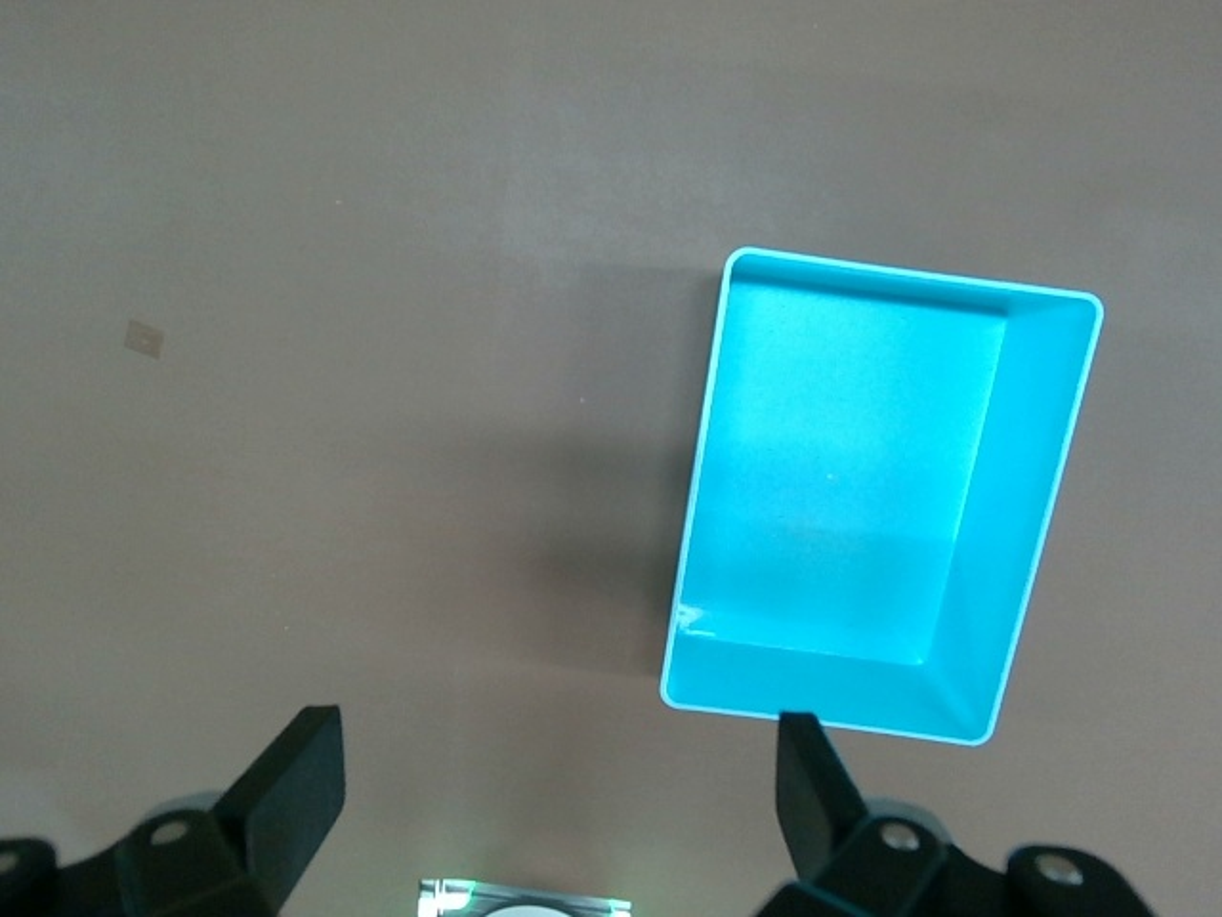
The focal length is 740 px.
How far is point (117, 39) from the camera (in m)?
0.536
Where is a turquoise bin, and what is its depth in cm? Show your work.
Position in the image: (888, 419)
Opposite edges: (694, 472), (1047, 525)
Size in the image = √((1047 − 694)² + (525 − 472)²) = 357 px
Actual size ≈ 25.3 cm
Distance = focal length × actual size ÷ size in the image = 740 × 25.3 ÷ 357 = 52.4 cm
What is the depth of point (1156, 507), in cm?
59.0
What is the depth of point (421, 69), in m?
0.535
